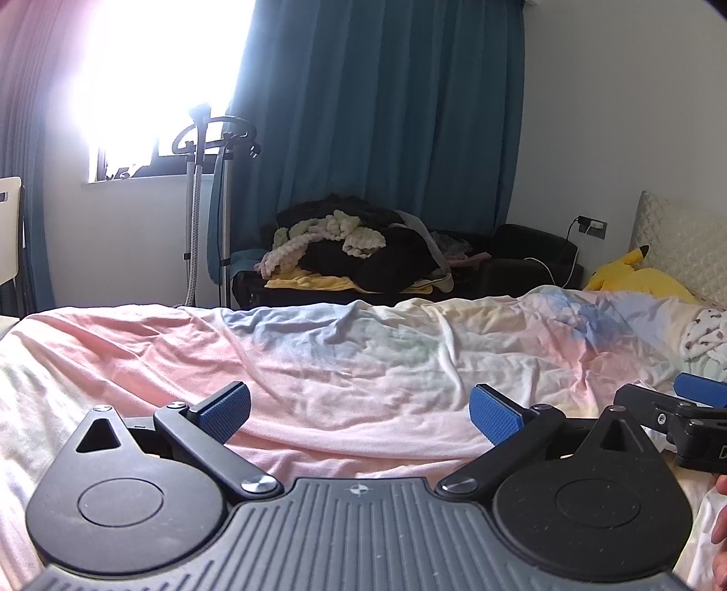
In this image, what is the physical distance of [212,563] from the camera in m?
0.038

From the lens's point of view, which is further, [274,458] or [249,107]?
[249,107]

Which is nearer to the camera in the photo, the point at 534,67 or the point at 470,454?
the point at 470,454

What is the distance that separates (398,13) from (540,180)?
123.7 cm

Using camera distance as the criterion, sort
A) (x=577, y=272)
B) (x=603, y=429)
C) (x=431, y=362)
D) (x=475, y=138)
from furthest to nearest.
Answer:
1. (x=475, y=138)
2. (x=577, y=272)
3. (x=431, y=362)
4. (x=603, y=429)

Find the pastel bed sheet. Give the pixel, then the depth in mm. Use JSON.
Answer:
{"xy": [341, 359], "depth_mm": 474}

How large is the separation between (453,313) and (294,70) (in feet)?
4.357

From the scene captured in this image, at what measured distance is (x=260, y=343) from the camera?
47.1cm

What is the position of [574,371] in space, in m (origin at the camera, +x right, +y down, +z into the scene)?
(0.374, 0.117, 0.504)

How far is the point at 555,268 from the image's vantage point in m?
1.346

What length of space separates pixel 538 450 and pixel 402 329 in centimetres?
51.5

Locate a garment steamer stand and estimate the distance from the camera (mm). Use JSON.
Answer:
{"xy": [226, 197], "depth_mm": 1124}

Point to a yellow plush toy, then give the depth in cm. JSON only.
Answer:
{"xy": [636, 277], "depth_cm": 82.8}

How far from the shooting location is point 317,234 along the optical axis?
1.359 meters

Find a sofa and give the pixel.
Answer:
(363, 298)

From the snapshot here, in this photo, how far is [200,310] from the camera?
50.3cm

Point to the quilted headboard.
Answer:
(682, 255)

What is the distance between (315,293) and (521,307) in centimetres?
68.8

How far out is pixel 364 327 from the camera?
22.10 inches

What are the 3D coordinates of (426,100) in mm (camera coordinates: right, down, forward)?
(347, -1061, 1523)

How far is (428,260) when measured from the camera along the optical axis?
140.4 centimetres

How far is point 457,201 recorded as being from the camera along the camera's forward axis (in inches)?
72.23

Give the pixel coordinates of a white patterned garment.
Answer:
(702, 337)
